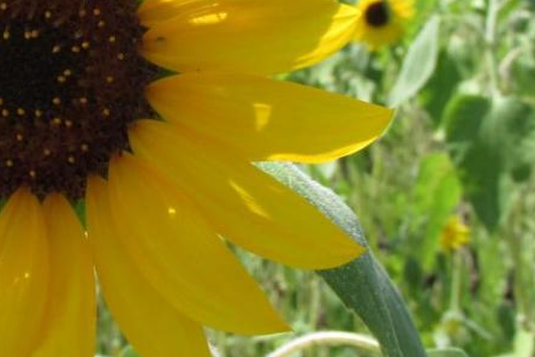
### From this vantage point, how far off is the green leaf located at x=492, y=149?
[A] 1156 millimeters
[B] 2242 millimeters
[A]

